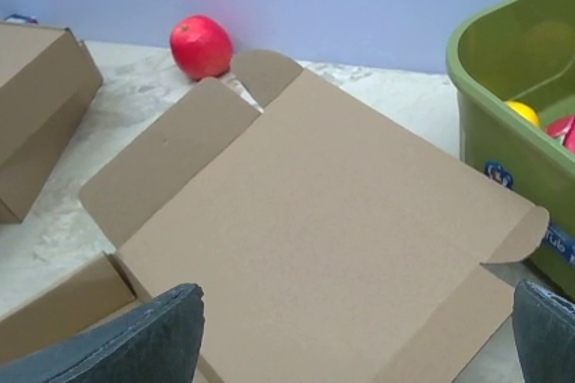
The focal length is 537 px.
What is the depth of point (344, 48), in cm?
69.1
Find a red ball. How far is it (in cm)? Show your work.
Pixel: (201, 43)
Edges: (181, 69), (223, 28)
Span in the image = sqrt((223 - 181)**2 + (69 - 28)**2) = 59 px
Actual span ~ 7.5 cm
Depth = focal length * actual span / span in the image = 537 * 7.5 / 59 = 68.3 cm
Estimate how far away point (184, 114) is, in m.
0.47
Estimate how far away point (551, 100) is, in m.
0.56
